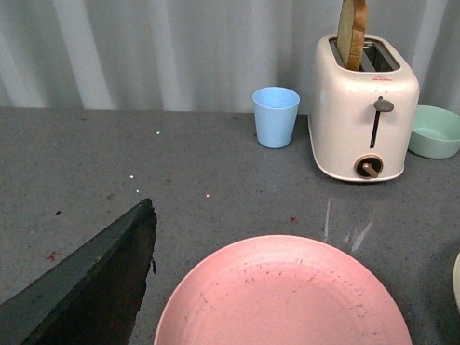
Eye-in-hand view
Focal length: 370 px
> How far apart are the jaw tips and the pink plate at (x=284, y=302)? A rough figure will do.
Looks like 322 mm.
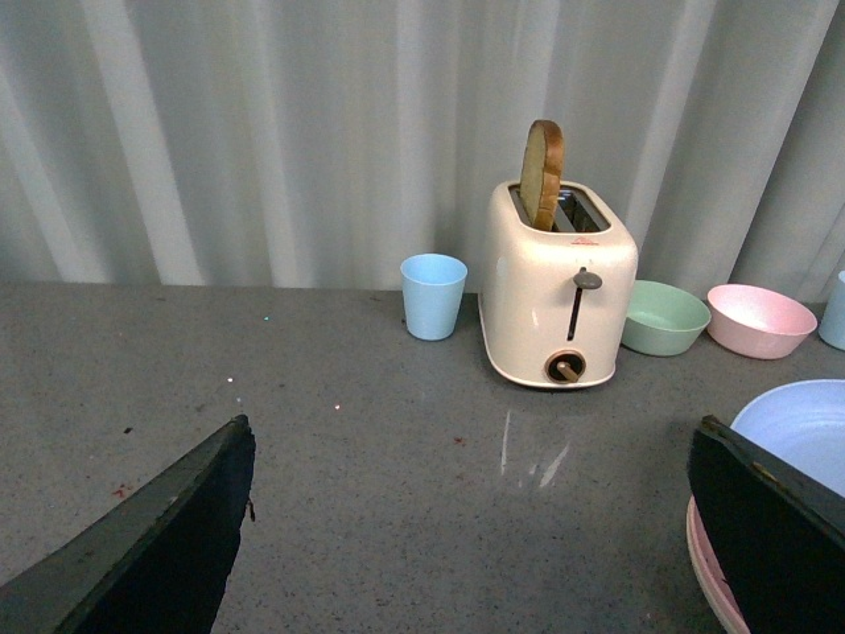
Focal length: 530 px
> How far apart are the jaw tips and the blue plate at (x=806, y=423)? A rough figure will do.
Looks like 428 mm.
